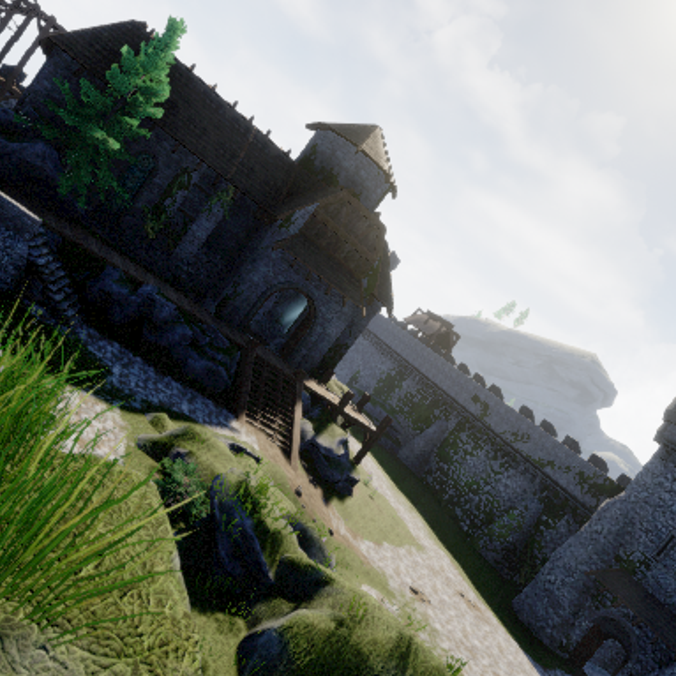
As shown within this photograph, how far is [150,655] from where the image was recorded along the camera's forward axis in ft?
6.85

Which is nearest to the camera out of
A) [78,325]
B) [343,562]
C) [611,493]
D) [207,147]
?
[78,325]

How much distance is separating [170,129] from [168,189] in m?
2.84

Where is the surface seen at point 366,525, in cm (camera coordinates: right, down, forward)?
(145, 976, 2944)

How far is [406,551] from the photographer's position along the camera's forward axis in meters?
30.1

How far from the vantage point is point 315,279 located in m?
29.6

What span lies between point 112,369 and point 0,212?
6.19 m

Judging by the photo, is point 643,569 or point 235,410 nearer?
point 235,410

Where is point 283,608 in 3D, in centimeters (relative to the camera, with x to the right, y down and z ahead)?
(-107, 524, 1094)

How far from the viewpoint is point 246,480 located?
1304 centimetres

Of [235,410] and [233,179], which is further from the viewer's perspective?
[233,179]

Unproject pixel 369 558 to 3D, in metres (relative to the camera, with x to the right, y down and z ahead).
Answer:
(1.42, 10.03, 25.64)

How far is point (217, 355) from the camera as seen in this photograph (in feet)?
80.4

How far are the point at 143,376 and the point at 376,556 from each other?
1383 cm

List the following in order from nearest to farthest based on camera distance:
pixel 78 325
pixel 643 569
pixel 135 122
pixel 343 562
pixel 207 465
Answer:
pixel 207 465
pixel 78 325
pixel 343 562
pixel 135 122
pixel 643 569

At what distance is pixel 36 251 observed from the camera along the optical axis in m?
19.4

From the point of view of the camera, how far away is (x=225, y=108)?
1156 inches

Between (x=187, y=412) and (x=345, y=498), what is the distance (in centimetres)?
1242

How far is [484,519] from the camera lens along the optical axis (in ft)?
148

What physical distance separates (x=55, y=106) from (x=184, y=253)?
883 centimetres

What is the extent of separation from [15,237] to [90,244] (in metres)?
5.17

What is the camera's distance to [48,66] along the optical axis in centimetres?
2514
